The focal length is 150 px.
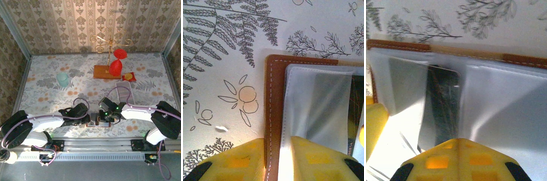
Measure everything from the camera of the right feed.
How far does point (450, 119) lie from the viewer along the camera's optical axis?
0.103 meters

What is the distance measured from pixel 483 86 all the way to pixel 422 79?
44 millimetres

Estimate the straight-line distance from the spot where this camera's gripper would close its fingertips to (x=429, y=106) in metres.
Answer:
0.035

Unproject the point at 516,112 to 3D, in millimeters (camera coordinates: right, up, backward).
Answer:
(33, -12, -81)

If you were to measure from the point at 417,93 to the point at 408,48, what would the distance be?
0.107ft

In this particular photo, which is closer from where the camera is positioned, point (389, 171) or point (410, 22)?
point (410, 22)

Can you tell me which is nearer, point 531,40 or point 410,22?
point 531,40

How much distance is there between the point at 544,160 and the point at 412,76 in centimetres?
9.9

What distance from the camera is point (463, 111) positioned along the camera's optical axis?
0.097m

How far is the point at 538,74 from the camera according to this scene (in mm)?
70

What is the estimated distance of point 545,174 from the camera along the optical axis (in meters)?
0.085

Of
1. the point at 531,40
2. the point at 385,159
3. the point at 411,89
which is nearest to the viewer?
the point at 531,40

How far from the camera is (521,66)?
72mm

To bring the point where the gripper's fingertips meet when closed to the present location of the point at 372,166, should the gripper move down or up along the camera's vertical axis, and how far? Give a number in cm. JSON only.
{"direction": "down", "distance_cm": 6.9}

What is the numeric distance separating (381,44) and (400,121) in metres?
0.066

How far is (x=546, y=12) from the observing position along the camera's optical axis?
0.201 feet

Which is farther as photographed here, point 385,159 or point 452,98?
point 385,159

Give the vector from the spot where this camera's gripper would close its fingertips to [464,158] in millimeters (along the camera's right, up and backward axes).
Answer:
(2, 4, 26)

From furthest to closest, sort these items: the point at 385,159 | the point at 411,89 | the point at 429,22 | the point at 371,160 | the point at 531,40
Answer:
the point at 371,160 > the point at 385,159 > the point at 411,89 > the point at 429,22 > the point at 531,40

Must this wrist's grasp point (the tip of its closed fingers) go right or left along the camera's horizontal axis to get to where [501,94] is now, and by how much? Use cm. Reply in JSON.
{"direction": "right", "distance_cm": 2.3}

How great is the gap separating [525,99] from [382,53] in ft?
0.347

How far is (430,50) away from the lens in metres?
0.095

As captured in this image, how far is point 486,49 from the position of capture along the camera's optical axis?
78 millimetres

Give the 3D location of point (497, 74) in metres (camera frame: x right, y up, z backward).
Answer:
(0.022, 0.009, -0.079)

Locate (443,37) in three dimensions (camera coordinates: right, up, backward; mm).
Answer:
(-8, 31, -87)

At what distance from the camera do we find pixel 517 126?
83 mm

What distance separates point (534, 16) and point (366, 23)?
0.118 meters
